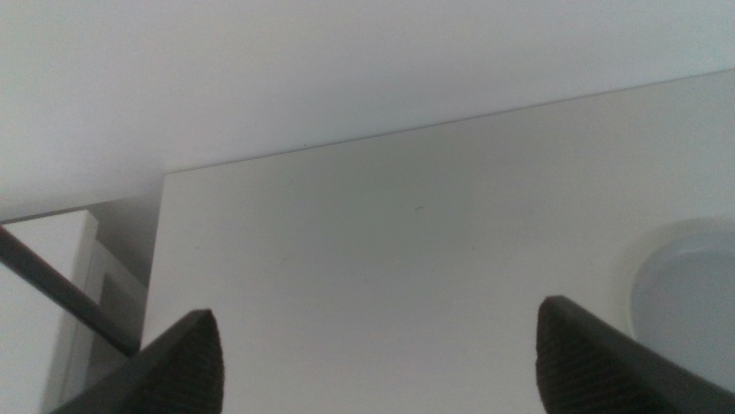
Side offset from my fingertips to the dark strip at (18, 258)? left: 245mm
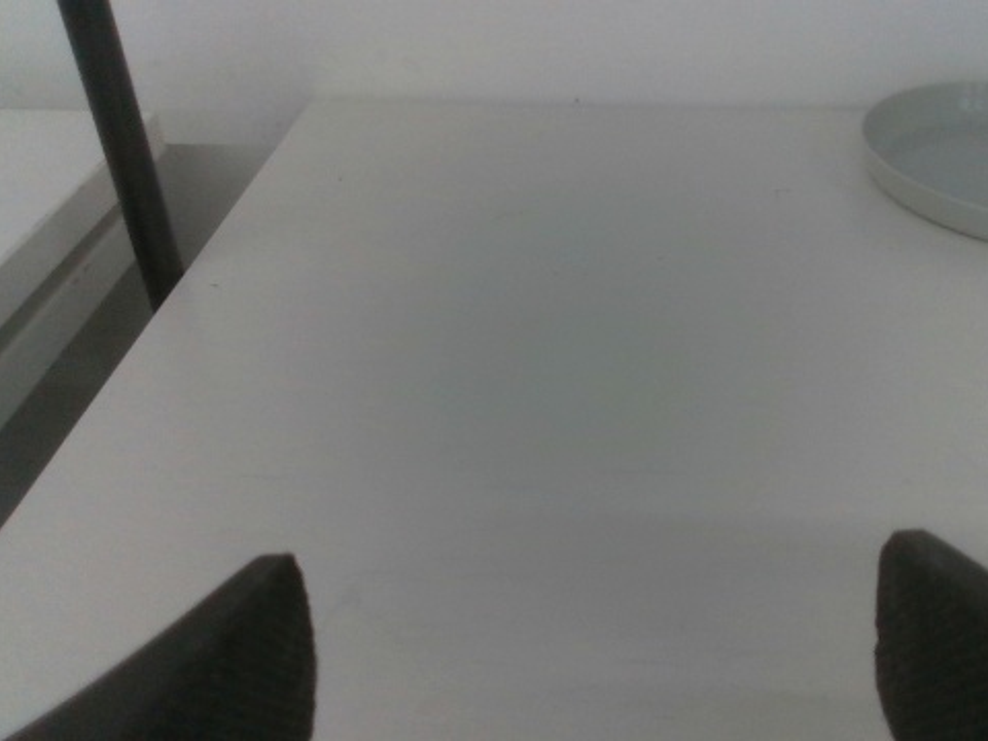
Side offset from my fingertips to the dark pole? left: 192mm
